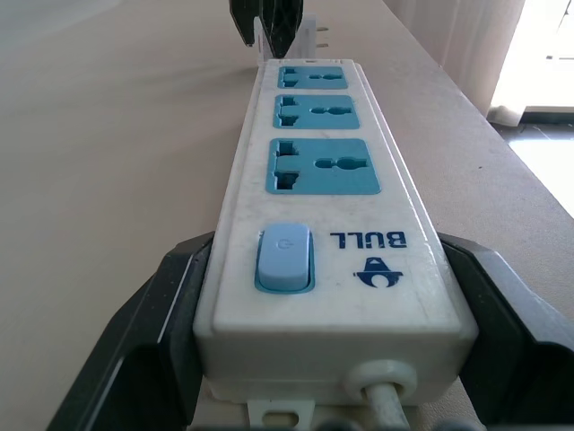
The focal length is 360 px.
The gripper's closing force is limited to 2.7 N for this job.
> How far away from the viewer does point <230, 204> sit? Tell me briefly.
10.0 cm, roughly.
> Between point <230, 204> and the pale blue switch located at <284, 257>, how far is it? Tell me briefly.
That's roughly 3.1 cm.
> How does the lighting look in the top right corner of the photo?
Very bright and overexposed
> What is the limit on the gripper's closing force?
The gripper's closing force is limited to 2.7 N.
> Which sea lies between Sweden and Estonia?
The Baltic Sea lies between Sweden and Estonia.
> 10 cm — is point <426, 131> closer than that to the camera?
No.
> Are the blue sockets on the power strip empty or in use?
Empty
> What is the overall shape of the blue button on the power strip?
Rectangular
